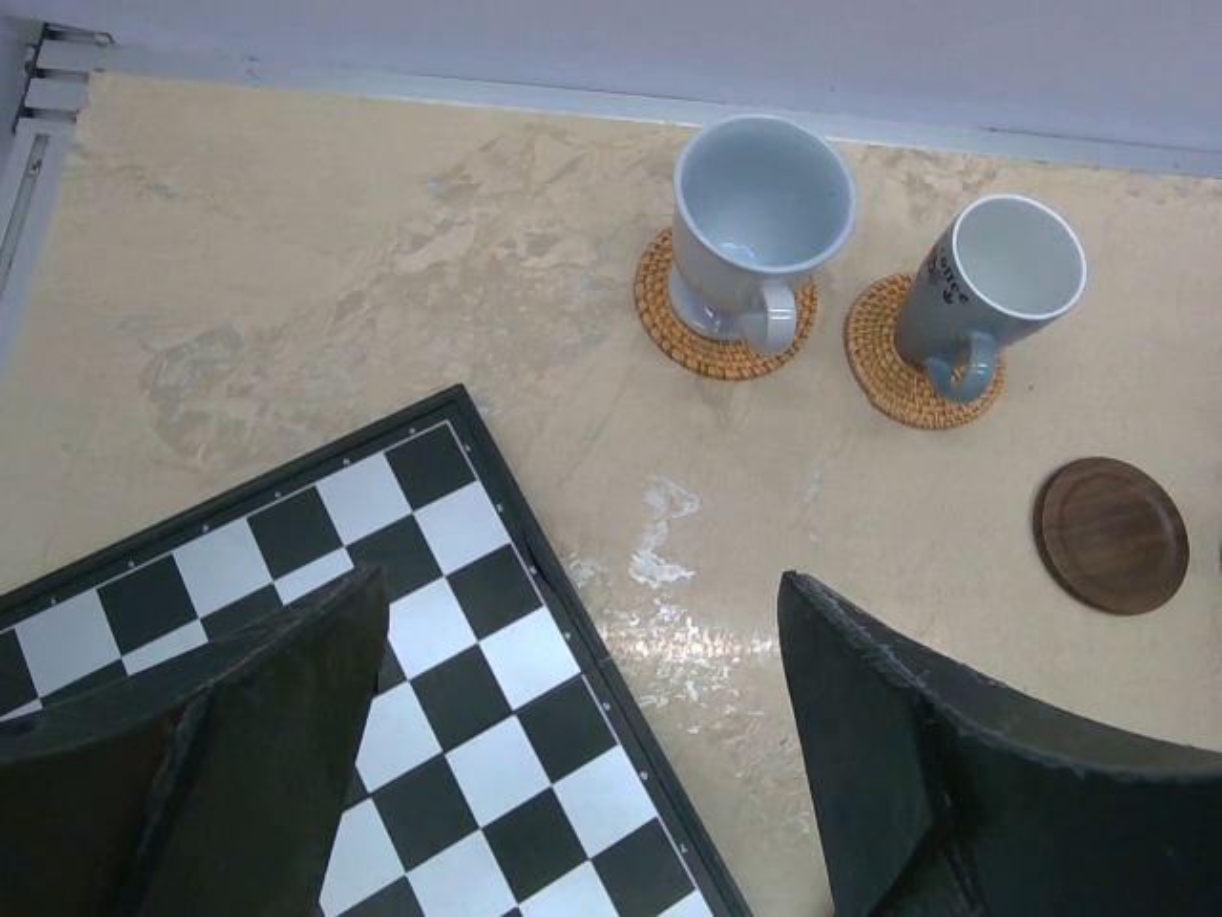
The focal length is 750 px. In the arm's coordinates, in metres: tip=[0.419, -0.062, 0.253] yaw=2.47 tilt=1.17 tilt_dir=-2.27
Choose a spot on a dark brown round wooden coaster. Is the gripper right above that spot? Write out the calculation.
Dark brown round wooden coaster: pixel (1110, 526)
Where the gripper would land: (564, 664)
Error right in the picture: about 0.304 m
Error up in the picture: about 0.077 m
Picture right, in the arm's axes = (cos(yaw), sin(yaw)) = (cos(2.47), sin(2.47)) = (-0.783, 0.622)
Picture up, in the arm's axes = (-sin(yaw), cos(yaw)) = (-0.622, -0.783)
Move = error right * picture right + error up * picture up = 0.304 * (-0.783, 0.622) + 0.077 * (-0.622, -0.783) = (-0.286, 0.129) m
Target = tip + move = (0.419, -0.062) + (-0.286, 0.129) = (0.133, 0.067) m
Distance to move = sqrt((-0.286)^2 + 0.129^2) = 0.314 m
Lined up (within 0.02 m)? 0.314 >= 0.02, so no
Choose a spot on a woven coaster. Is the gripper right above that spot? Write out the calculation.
Woven coaster: pixel (711, 358)
Where the gripper would land: (564, 664)
Error right in the picture: about 0.079 m
Error up in the picture: about 0.169 m
Picture right, in the arm's axes = (cos(yaw), sin(yaw)) = (cos(2.47), sin(2.47)) = (-0.783, 0.622)
Picture up, in the arm's axes = (-sin(yaw), cos(yaw)) = (-0.622, -0.783)
Move = error right * picture right + error up * picture up = 0.079 * (-0.783, 0.622) + 0.169 * (-0.622, -0.783) = (-0.167, -0.083) m
Target = tip + move = (0.419, -0.062) + (-0.167, -0.083) = (0.252, -0.145) m
Distance to move = sqrt((-0.167)^2 + (-0.083)^2) = 0.186 m
Lined up (within 0.02 m)? 0.186 >= 0.02, so no
